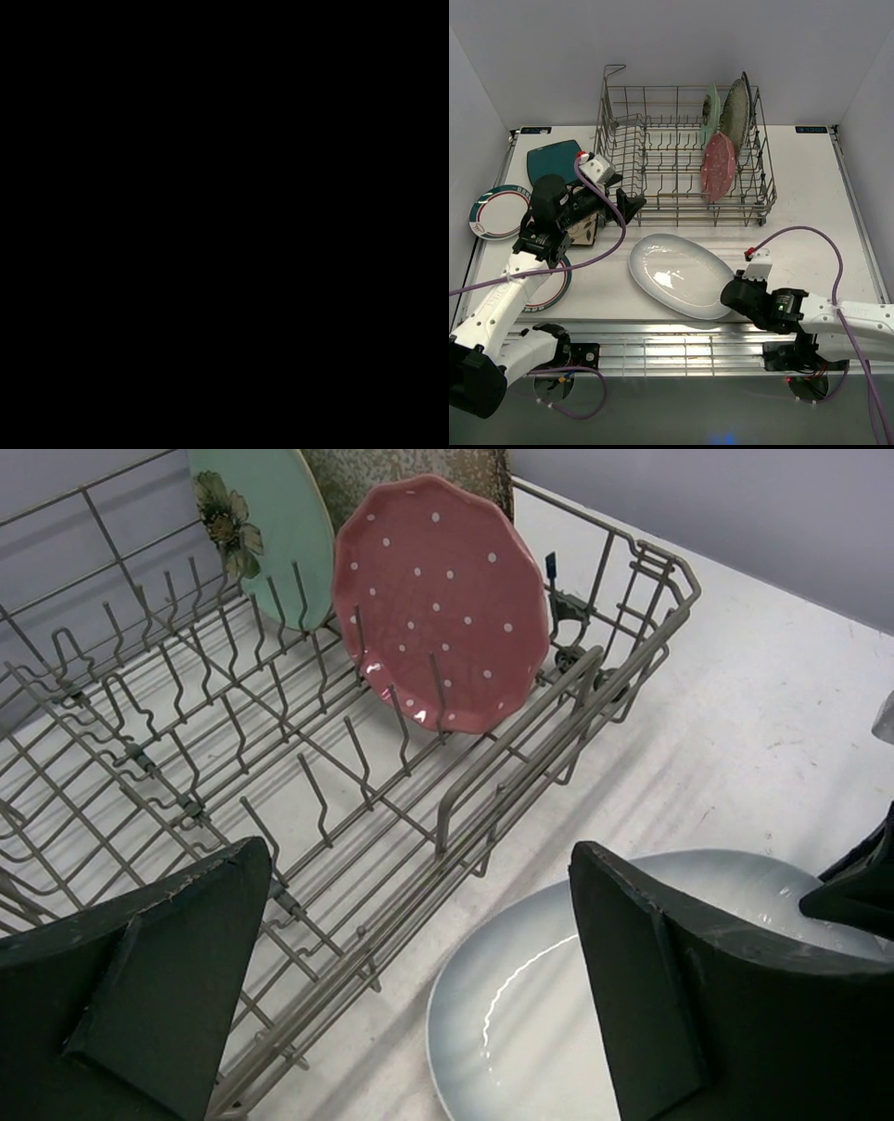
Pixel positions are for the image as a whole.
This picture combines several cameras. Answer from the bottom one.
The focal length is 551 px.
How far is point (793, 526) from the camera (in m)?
0.634
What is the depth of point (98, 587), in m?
0.512
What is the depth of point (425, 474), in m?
0.363
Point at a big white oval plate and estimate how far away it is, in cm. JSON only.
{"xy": [523, 1016], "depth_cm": 37.8}
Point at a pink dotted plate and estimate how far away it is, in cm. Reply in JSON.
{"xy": [447, 618], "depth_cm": 42.5}
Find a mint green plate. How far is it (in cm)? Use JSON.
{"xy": [259, 518], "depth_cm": 49.9}
